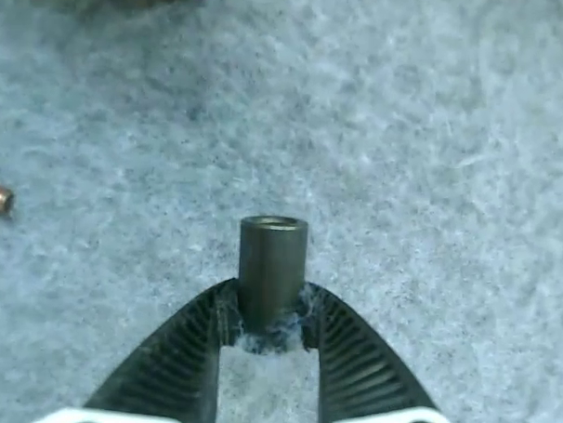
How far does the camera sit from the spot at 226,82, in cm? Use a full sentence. From where the picture was taken, the spot at 226,82 is about 15.1 cm away.
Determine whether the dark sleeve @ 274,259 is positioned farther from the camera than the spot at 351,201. No.
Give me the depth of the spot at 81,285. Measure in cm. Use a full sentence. Looking through the camera, the spot at 81,285 is about 15.4 cm away.
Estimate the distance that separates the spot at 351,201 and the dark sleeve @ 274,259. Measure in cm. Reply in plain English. Straight-line distance, the spot at 351,201 to the dark sleeve @ 274,259: 6.3 cm.
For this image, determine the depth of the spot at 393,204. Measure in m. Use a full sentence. The spot at 393,204 lies at roughly 0.153 m from the camera.
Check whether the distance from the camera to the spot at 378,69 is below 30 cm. Yes.
